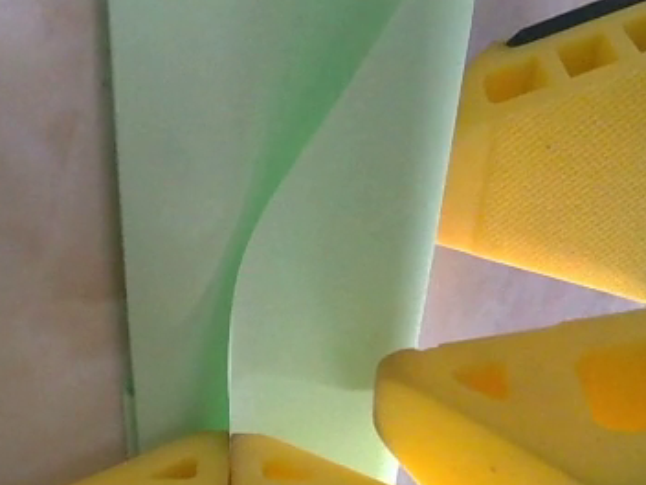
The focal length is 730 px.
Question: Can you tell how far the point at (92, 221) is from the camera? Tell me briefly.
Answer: Along the camera's viewing axis, the point at (92, 221) is 8.0 centimeters out.

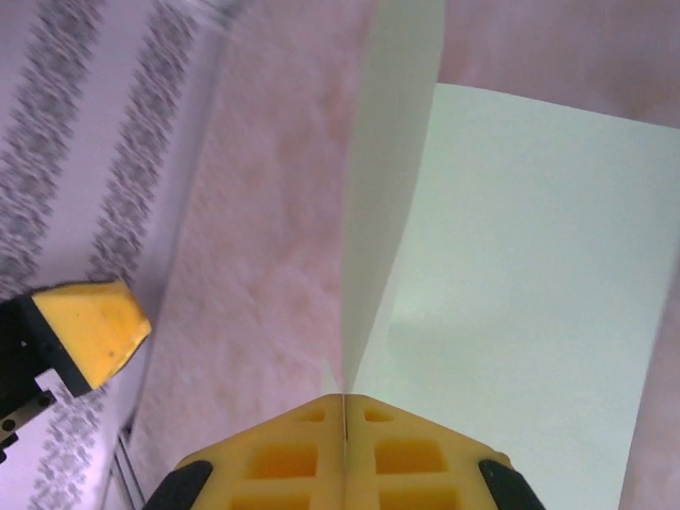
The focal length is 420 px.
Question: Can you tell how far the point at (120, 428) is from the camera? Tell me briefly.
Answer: Along the camera's viewing axis, the point at (120, 428) is 70.0 centimeters out.

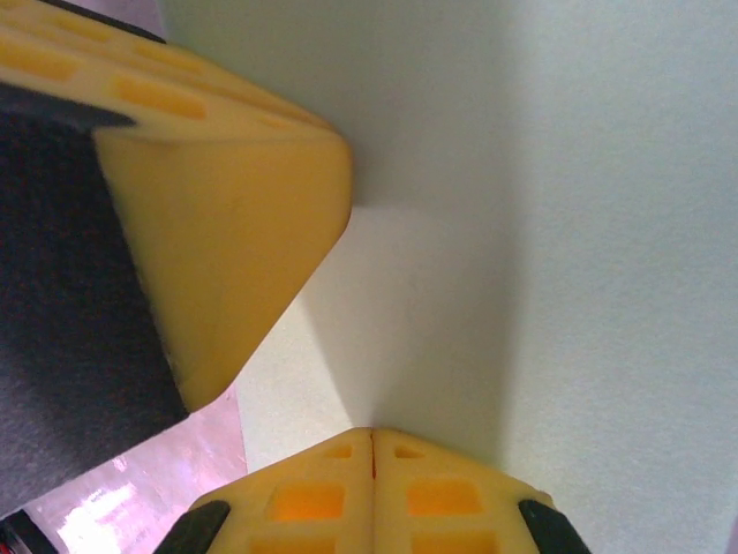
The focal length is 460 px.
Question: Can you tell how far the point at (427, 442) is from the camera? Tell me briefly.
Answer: Along the camera's viewing axis, the point at (427, 442) is 8.5 centimeters out.

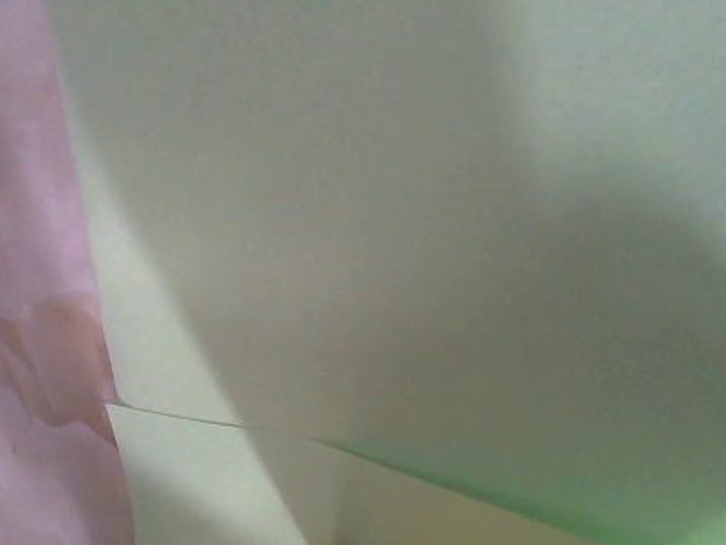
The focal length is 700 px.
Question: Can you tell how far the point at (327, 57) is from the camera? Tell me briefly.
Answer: Along the camera's viewing axis, the point at (327, 57) is 7.6 centimeters out.

